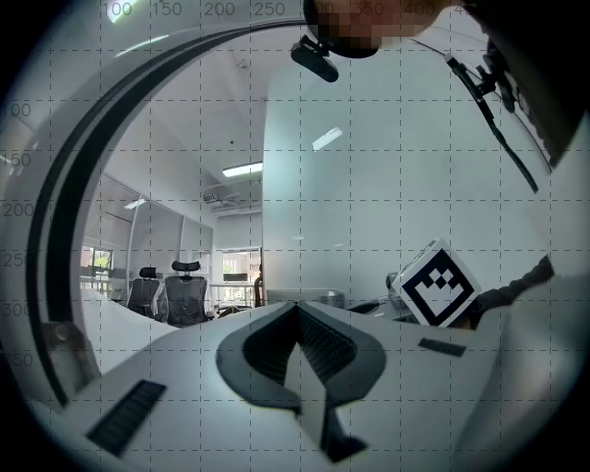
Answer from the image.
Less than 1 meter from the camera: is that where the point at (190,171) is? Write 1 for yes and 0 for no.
0

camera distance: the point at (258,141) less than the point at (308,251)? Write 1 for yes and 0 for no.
0

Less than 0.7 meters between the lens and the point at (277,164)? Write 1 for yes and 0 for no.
1

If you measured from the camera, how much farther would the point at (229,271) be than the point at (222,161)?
0.97 meters

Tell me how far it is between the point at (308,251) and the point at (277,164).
0.26 meters

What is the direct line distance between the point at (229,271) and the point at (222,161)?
3.17 meters

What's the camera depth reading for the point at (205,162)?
2.98 meters

